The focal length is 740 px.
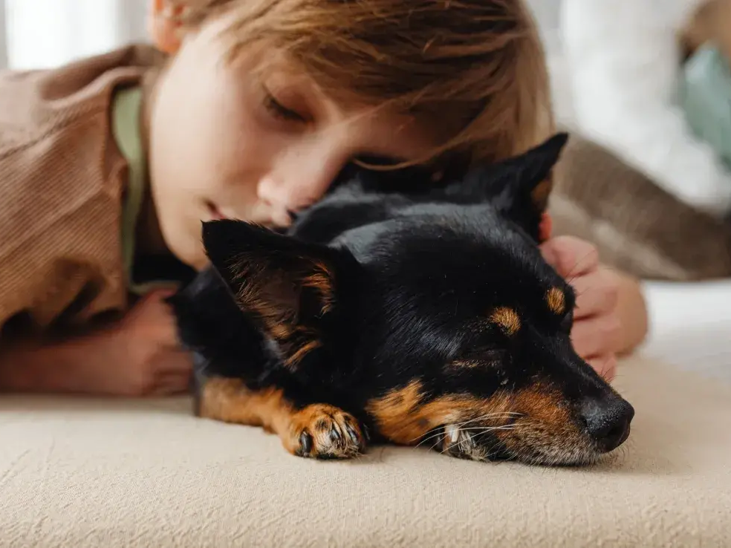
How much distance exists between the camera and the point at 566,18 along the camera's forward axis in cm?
281

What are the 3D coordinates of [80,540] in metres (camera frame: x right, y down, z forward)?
(-0.26, 0.24, 0.66)

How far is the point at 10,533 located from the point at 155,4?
3.78 feet

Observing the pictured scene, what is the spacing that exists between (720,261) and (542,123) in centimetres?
110

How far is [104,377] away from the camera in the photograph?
138 cm

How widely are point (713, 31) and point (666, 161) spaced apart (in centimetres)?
61

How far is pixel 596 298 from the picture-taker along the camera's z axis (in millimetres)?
1218

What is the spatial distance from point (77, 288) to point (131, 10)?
4.72 feet

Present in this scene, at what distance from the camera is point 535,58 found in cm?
142

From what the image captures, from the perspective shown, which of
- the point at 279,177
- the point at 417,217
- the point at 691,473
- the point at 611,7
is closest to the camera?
the point at 691,473

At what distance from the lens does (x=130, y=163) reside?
1430 millimetres

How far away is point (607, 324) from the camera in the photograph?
120 centimetres

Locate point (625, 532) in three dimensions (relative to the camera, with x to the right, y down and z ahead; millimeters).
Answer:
(236, 235, 679)

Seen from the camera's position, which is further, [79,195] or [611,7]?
[611,7]

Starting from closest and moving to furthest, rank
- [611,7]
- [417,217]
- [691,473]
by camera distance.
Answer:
[691,473]
[417,217]
[611,7]

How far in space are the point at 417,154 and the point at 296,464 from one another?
673mm

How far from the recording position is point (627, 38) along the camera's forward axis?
8.60ft

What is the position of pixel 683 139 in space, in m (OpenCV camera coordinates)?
(1.03, -0.44, 2.44)

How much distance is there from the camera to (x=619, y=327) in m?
1.24

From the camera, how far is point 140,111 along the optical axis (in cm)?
148

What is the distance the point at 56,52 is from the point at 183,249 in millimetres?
1232

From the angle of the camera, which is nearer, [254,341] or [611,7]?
[254,341]
